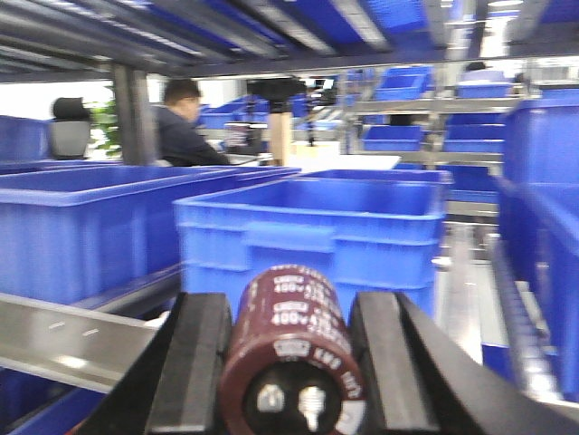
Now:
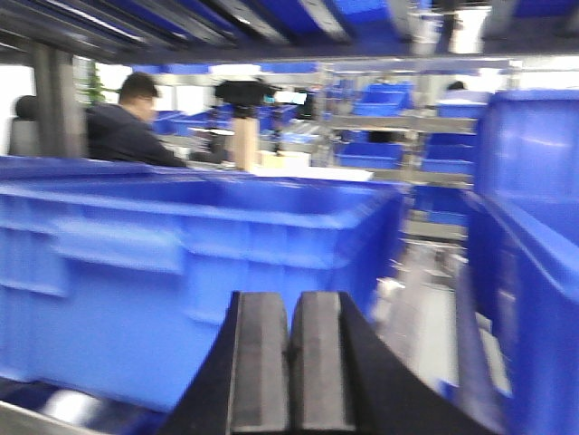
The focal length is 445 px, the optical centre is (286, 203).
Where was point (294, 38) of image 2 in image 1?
[341, 49]
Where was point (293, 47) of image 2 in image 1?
[340, 57]
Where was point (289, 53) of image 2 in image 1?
[336, 61]
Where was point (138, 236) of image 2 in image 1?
[306, 230]
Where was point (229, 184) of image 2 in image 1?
[304, 182]
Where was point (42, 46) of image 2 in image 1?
[122, 67]
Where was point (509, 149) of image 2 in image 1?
[537, 147]
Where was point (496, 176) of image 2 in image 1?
[527, 168]
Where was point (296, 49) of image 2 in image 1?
[343, 58]
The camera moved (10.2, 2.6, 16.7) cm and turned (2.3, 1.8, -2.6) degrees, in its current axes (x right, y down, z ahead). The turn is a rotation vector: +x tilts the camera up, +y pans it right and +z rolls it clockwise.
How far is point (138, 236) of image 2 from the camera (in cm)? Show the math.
In image 1: (306, 230)
Lens distortion: small
Without the rotation = (306, 230) rotated by (-2.3, -1.8, 2.6) degrees = (290, 249)
Shift in x = 290 - 138 = 152 px
Pixels from centre = 290 - 286 = 4 px
Depth = (focal length * move right - pixels from centre * move ahead) / shift = (445 * 10.2 - 4 * 16.7) / 152 = (4539 - 66.8) / 152 = 4472.2 / 152 = 29.4 cm
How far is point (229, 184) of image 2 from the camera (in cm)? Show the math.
In image 1: (304, 182)
Lens distortion: small
Without the rotation = (304, 182) rotated by (-2.3, -1.8, 2.6) degrees = (291, 200)
Shift in x = 291 - 229 = 62 px
Pixels from centre = 291 - 286 = 5 px
Depth = (focal length * move right - pixels from centre * move ahead) / shift = (445 * 10.2 - 5 * 16.7) / 62 = (4539 - 83.5) / 62 = 4455.5 / 62 = 71.9 cm
